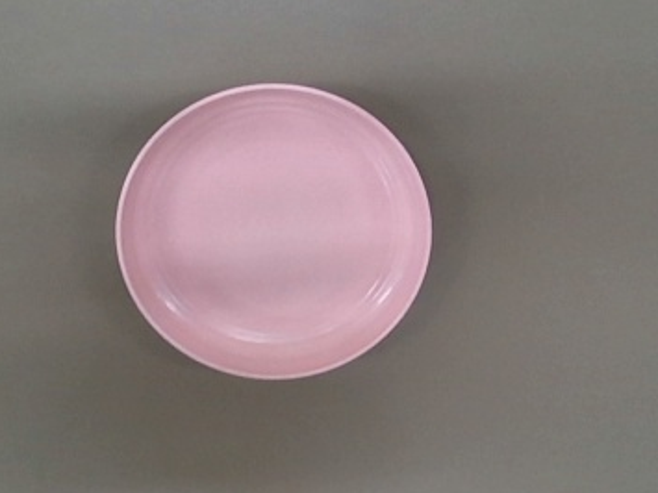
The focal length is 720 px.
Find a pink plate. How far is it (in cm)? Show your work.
Location: (275, 208)
Endpoints: (117, 231), (430, 231)
Apparent size = 430 - 117 = 313 px
Actual size ≈ 19.8 cm
Distance = focal length * actual size / apparent size = 720 * 19.8 / 313 = 45.5 cm
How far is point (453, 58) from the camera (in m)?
0.439
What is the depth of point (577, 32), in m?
0.435
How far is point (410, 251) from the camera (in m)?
0.471
